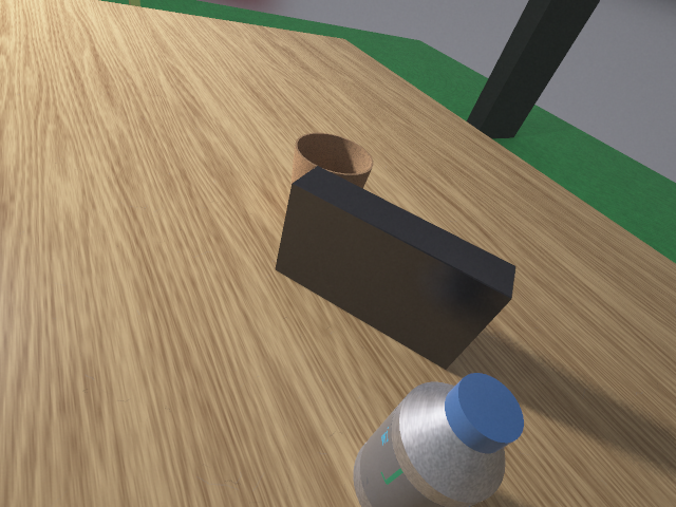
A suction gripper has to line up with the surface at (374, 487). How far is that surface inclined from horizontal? approx. 90 degrees
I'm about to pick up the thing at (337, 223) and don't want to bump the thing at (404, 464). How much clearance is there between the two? approx. 7.4 centimetres
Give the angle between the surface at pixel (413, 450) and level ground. approx. 58 degrees
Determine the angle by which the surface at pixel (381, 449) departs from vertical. approx. 0 degrees
